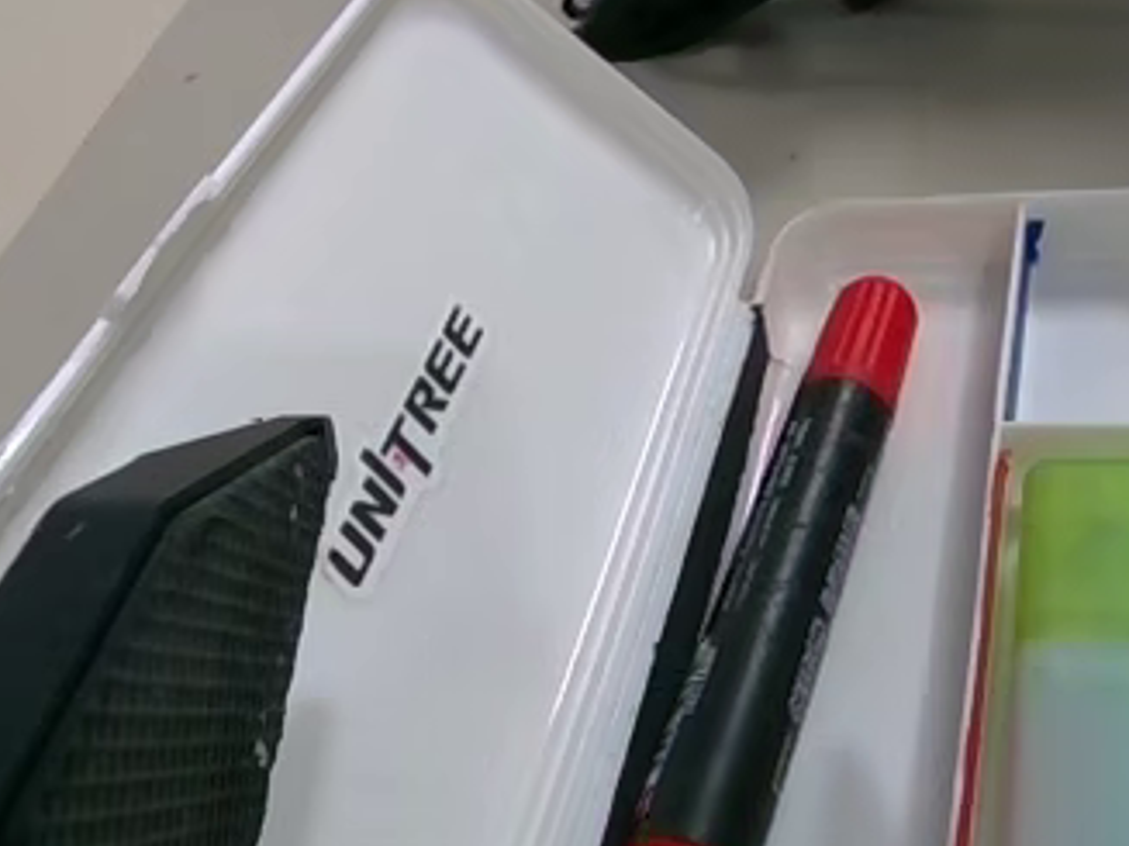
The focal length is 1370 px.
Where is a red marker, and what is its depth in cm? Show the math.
Location: (730, 737)
Opposite edges: (727, 587), (830, 619)
Span in the image = √((830 − 727)² + (619 − 587)²) = 108 px
True span ≈ 1.7 cm
Depth = focal length × true span ÷ span in the image = 1370 × 1.7 ÷ 108 = 21.6 cm
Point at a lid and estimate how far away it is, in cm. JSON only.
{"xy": [464, 253], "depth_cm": 23.3}
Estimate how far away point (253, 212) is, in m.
0.206
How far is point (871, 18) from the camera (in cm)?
35.1
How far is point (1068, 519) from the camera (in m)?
0.216
